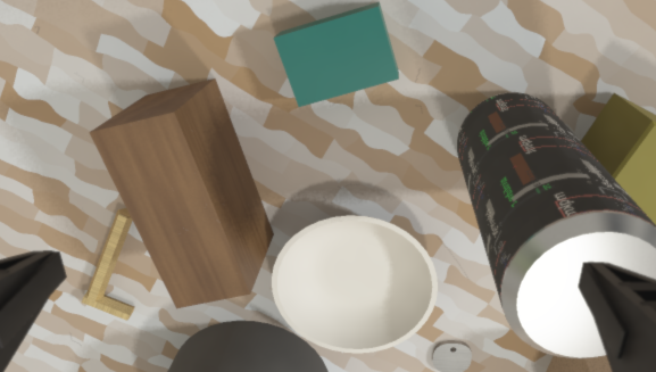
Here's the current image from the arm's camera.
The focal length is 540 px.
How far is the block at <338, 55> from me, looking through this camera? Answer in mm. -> Somewhere near 246 millimeters.
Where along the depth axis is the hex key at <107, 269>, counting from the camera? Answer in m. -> Somewhere near 0.323 meters.
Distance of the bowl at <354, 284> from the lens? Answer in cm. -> It's about 31.5 centimeters away.
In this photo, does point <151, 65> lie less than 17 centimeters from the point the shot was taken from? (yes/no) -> no
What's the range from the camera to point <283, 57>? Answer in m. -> Looks like 0.250 meters.
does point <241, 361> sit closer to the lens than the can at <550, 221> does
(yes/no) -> no
